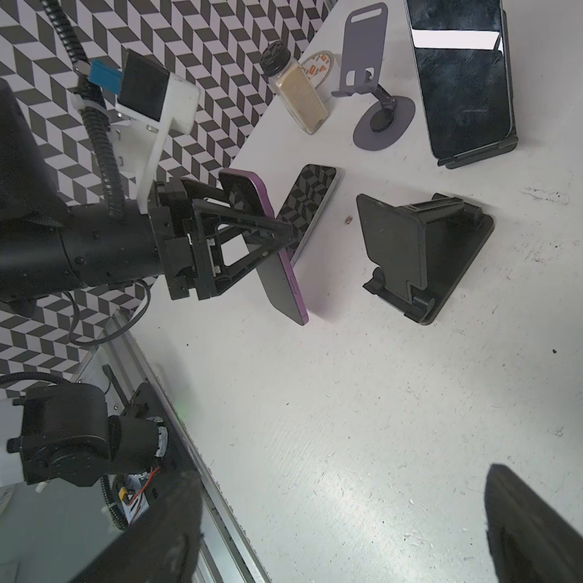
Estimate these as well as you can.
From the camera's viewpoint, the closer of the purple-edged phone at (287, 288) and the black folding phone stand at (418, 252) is the black folding phone stand.
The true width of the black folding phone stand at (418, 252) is 11.7cm.
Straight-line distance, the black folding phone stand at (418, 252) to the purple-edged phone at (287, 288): 12.5cm.
